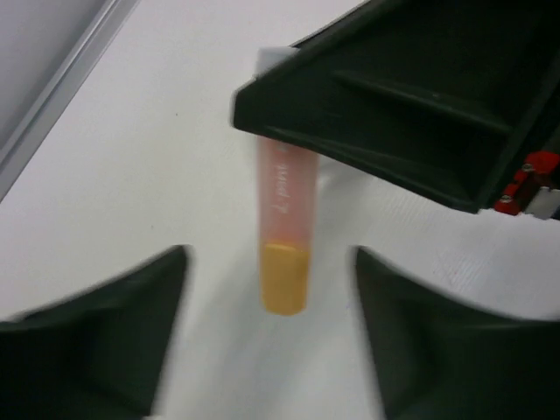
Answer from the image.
Would you say the point at 224,130 is behind the point at 264,255, depth-wise, from the camera's view?
Options: No | Yes
-> Yes
Would you say the point at 291,51 is behind the point at 125,127, depth-wise, from the camera's view?
Options: No | Yes
-> No
Would you say the point at 97,404 is behind the point at 146,14, depth-wise, from the camera's view?
Options: No | Yes
-> No
What's the distance from my viewpoint to the point at 525,140?
Options: 1.9 centimeters | 5.0 centimeters | 8.1 centimeters | 3.1 centimeters
-> 8.1 centimeters
I'm wondering how far the point at 125,127 is from the point at 525,140.
Options: 44.1 centimeters | 24.1 centimeters
-> 44.1 centimeters
